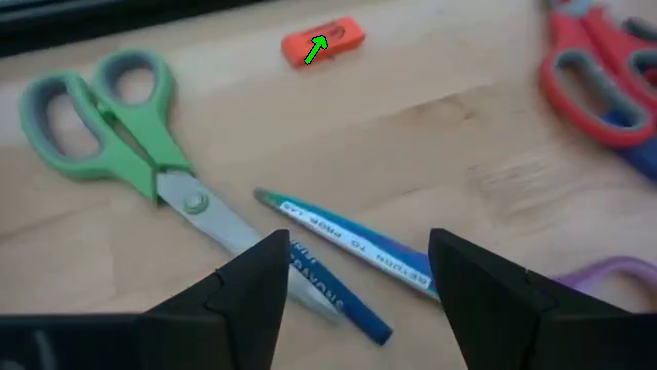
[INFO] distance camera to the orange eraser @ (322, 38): 196 millimeters.
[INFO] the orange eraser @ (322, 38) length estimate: 49 millimeters.
